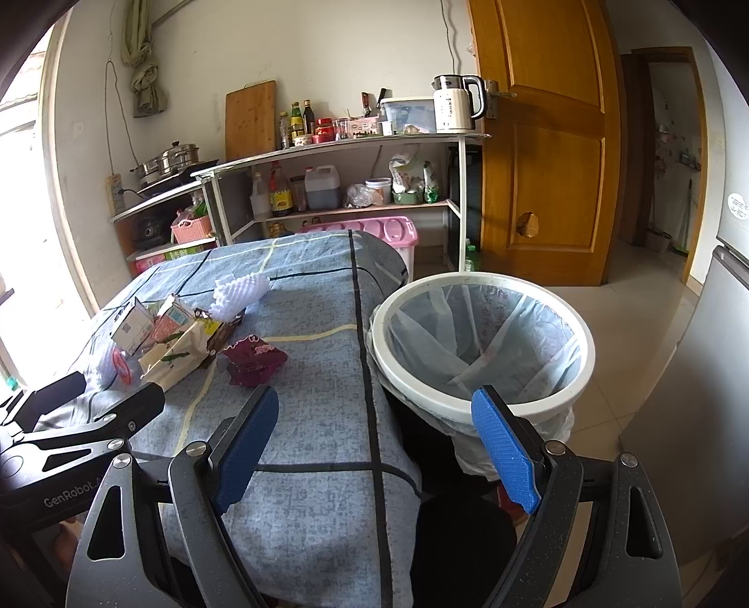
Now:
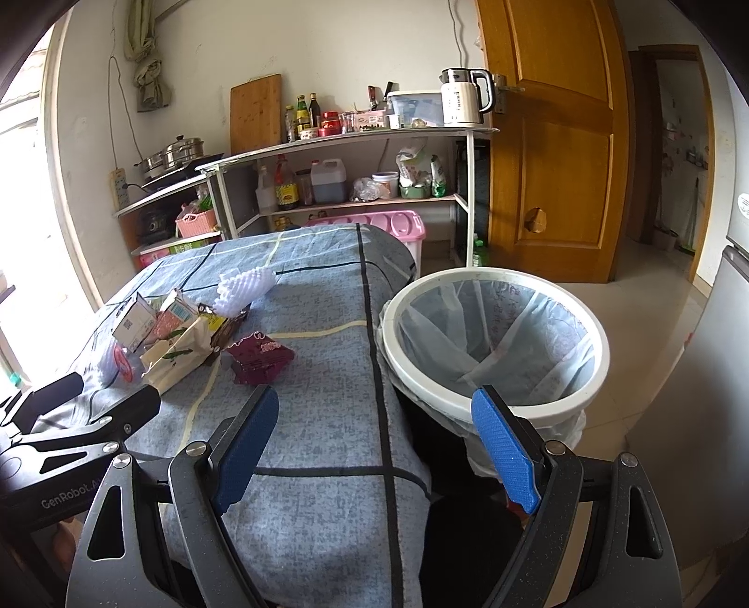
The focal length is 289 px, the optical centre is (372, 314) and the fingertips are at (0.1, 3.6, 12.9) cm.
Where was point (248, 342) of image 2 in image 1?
[243, 344]
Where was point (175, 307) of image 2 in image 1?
[172, 311]
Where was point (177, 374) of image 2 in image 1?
[174, 376]
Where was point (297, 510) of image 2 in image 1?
[290, 504]
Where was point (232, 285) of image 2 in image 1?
[227, 290]
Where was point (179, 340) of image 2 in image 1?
[176, 344]
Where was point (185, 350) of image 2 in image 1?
[182, 352]
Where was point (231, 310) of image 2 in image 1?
[226, 315]
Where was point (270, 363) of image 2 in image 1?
[264, 365]
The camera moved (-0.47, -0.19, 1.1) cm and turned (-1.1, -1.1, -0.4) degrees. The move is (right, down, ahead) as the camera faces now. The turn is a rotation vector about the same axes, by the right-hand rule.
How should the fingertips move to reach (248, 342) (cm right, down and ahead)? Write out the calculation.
Match in image 1: (243, 344)
Lens distortion: small
With the camera's turn undone = (243, 344) rotated by (1.1, 1.1, 0.4) degrees = (250, 337)
Disparity in y = 337 - 342 = -5 px, too small to triangulate
Depth ≈ 21.4 cm
Right of the camera ≈ -9.8 cm
Down from the camera ≈ 2.2 cm
Offset = (right, down, depth) - fingertips = (-9.8, 2.2, 21.4) - (0.1, 3.6, 12.9) = (-9.9, -1.4, 8.5) cm
Between the fingers? no
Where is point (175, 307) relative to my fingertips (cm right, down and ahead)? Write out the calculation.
Match in image 1: (172, 311)
Lens distortion: too large to triangulate
Depth ≈ 25.5 cm
Right of the camera ≈ -21.0 cm
Down from the camera ≈ -0.8 cm
Offset = (right, down, depth) - fingertips = (-21.0, -0.8, 25.5) - (0.1, 3.6, 12.9) = (-21.1, -4.4, 12.6) cm
Between the fingers? no
